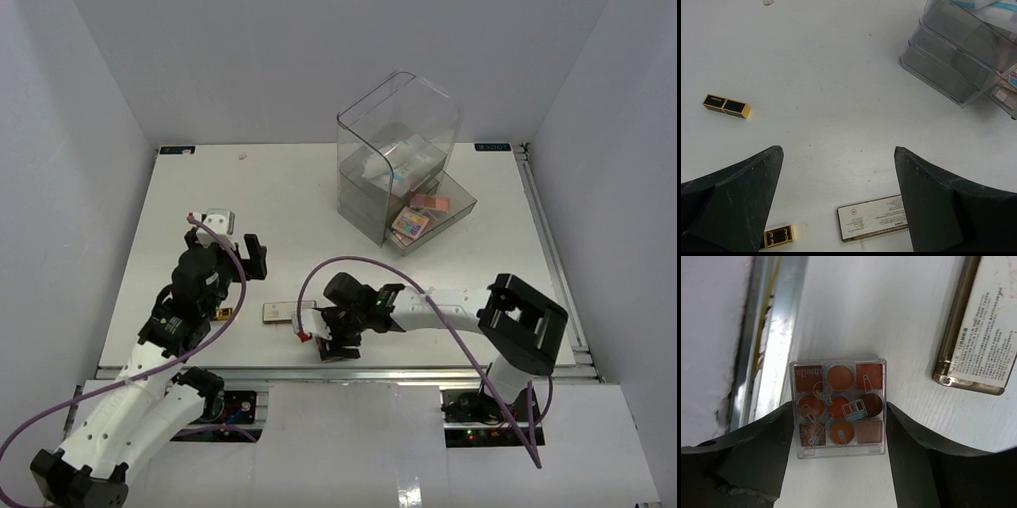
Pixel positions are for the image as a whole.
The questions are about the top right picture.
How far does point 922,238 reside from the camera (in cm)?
9.6

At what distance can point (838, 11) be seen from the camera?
51.7 centimetres

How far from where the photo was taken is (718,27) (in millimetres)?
459

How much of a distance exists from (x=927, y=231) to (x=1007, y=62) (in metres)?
0.395

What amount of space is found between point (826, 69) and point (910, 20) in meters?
0.275

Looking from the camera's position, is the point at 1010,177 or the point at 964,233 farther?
the point at 1010,177

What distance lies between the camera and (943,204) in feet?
0.245

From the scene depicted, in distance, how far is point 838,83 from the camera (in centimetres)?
43.4

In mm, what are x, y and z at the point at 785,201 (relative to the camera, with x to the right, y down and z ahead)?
(-98, 120, 335)

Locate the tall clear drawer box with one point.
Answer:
[959,58]

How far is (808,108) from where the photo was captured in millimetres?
403

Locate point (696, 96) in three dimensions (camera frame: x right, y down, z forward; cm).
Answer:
(-28.5, -6.0, 38.9)

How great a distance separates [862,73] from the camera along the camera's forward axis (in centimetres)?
44.9

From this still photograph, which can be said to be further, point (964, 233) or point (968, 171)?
point (968, 171)

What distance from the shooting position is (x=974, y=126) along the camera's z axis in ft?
1.399

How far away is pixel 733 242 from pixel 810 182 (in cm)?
26.5

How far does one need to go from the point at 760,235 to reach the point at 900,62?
1.473 feet

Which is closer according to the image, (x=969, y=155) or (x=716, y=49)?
(x=969, y=155)
